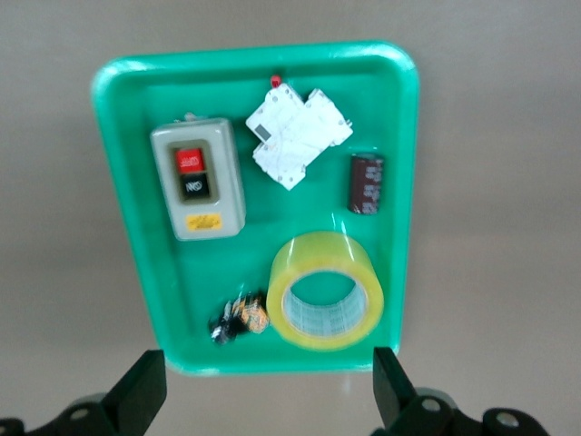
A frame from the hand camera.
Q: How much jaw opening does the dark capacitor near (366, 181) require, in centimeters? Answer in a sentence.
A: The width across the dark capacitor near (366, 181) works out to 2.7 centimeters.
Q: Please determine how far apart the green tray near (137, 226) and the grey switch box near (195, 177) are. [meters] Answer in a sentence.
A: Measured in 3D, the distance from the green tray near (137, 226) to the grey switch box near (195, 177) is 0.088 meters.
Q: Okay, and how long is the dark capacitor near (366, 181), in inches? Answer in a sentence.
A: The estimate for the length of the dark capacitor near (366, 181) is 2.1 inches.
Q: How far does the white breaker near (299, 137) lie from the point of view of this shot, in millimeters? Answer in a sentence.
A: The white breaker near (299, 137) is at a depth of 287 millimeters.
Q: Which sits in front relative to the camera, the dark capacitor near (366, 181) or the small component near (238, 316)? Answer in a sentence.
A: Between the small component near (238, 316) and the dark capacitor near (366, 181), the nearer to the camera turns out to be the dark capacitor.
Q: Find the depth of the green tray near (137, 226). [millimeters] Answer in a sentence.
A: In camera coordinates, the green tray near (137, 226) has a depth of 326 millimeters.
